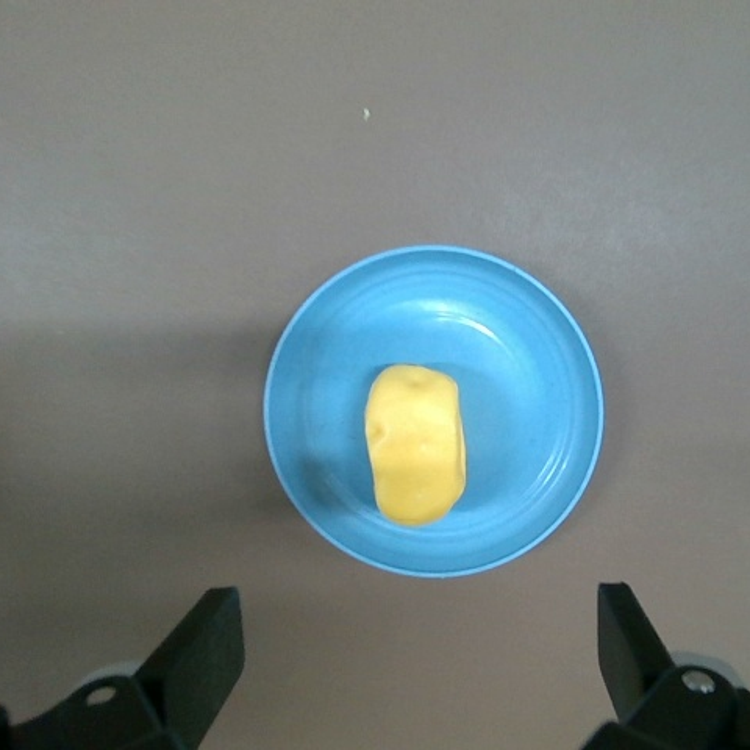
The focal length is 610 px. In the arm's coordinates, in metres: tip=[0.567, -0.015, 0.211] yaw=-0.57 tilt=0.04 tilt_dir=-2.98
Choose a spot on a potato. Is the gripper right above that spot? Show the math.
Potato: pixel (416, 441)
Where the gripper would land: (446, 443)
Gap right in the picture ≈ -0.017 m
Gap up in the picture ≈ 0.002 m
Picture right, in the arm's axes = (cos(yaw), sin(yaw)) = (cos(-0.57), sin(-0.57)) = (0.842, -0.540)
Picture up, in the arm's axes = (-sin(yaw), cos(yaw)) = (0.540, 0.842)
Move = gap right × picture right + gap up × picture up = -0.017 × (0.842, -0.540) + 0.002 × (0.540, 0.842) = (-0.013, 0.011) m
Goal = tip + move = (0.567, -0.015) + (-0.013, 0.011) = (0.554, -0.004) m
Distance to move = √((-0.013)² + 0.011²) = 0.017 m
Lined up (within 0.02 m)? 0.017 < 0.02, so yes
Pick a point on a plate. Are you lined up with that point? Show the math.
Plate: pixel (550, 391)
Where the gripper would land: (446, 443)
Gap right in the picture ≈ 0.061 m
Gap up in the picture ≈ 0.022 m
Picture right, in the arm's axes = (cos(yaw), sin(yaw)) = (cos(-0.57), sin(-0.57)) = (0.842, -0.540)
Picture up, in the arm's axes = (-sin(yaw), cos(yaw)) = (0.540, 0.842)
Move = gap right × picture right + gap up × picture up = 0.061 × (0.842, -0.540) + 0.022 × (0.540, 0.842) = (0.063, -0.014) m
Goal = tip + move = (0.567, -0.015) + (0.063, -0.014) = (0.630, -0.029) m
Distance to move = √(0.063² + (-0.014)²) = 0.065 m
Lined up (within 0.02 m)? 0.065 ≥ 0.02, so no
